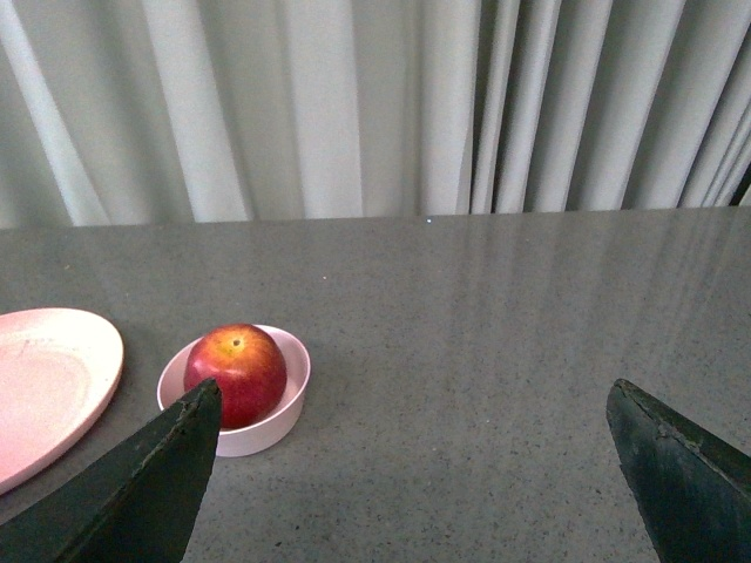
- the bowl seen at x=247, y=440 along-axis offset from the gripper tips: 17.1 cm
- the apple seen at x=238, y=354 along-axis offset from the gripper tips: 20.6 cm
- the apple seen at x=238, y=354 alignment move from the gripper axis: Left by 11.3 cm, down by 15.3 cm
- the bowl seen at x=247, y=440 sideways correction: Left by 10.6 cm
